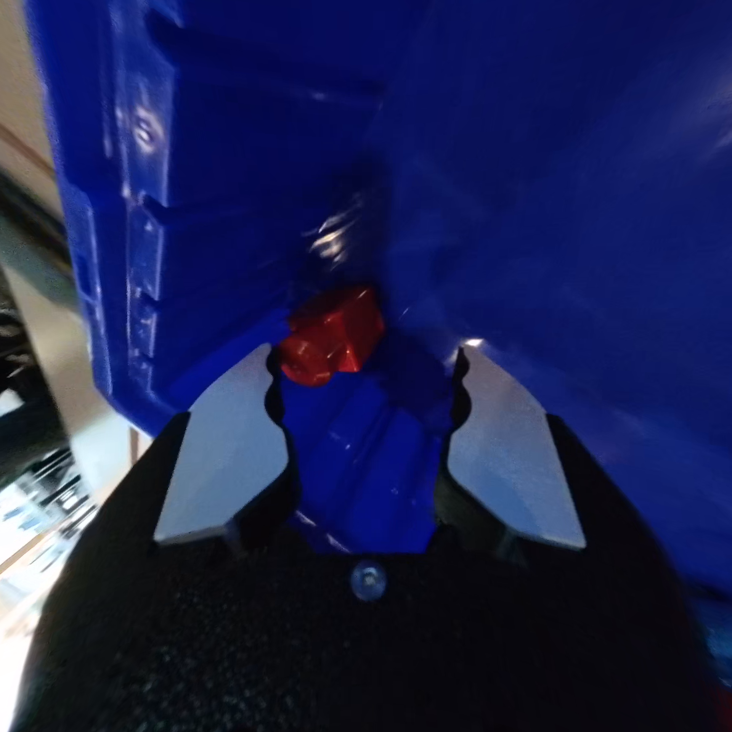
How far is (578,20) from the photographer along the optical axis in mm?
87

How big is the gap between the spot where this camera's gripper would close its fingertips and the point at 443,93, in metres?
0.098

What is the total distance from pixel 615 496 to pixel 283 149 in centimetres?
12.2

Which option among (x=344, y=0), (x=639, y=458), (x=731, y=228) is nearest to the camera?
(x=344, y=0)

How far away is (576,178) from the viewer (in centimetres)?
10.6

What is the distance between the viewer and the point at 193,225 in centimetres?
8.1

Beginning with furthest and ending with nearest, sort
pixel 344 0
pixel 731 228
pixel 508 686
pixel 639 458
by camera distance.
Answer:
pixel 639 458 > pixel 731 228 > pixel 344 0 > pixel 508 686

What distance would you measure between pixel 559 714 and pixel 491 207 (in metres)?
0.137

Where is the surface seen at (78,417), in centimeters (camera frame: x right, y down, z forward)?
(-50.0, 8.9, 53.4)

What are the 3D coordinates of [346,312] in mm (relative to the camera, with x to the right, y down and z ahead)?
(-9, -24, 139)

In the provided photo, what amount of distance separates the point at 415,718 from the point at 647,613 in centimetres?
4.1

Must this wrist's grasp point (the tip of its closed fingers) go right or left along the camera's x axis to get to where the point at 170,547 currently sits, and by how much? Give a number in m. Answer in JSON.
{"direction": "left", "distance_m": 0.037}

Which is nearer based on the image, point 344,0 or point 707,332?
point 344,0

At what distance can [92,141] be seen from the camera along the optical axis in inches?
2.41

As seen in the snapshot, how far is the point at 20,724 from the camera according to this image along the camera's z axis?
3.9 cm

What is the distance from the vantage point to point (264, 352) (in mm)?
116

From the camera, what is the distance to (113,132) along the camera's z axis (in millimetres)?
61

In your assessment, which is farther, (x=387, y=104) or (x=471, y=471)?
(x=387, y=104)

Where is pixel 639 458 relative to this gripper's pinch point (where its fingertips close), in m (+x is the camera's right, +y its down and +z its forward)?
(0.139, 0.056, 0.012)

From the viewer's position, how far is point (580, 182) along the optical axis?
0.349 ft

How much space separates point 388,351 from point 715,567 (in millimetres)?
222

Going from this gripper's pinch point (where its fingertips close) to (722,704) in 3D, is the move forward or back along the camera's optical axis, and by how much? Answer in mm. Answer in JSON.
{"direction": "forward", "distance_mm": 25}

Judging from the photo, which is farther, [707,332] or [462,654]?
[707,332]

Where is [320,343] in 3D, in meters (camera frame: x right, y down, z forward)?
(-0.019, -0.009, 0.128)

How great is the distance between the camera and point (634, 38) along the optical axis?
0.085 metres

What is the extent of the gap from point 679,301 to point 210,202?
0.530 ft
